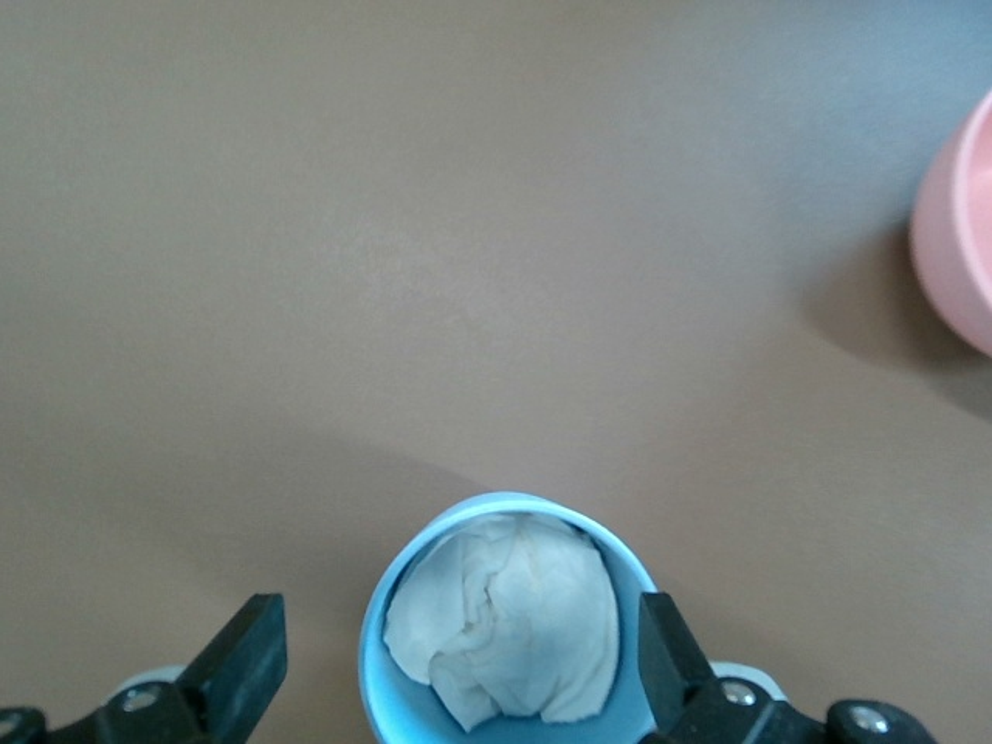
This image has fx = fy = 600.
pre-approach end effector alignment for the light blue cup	1.9 cm to the left / 4.2 cm down
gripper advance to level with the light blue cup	1.7 cm
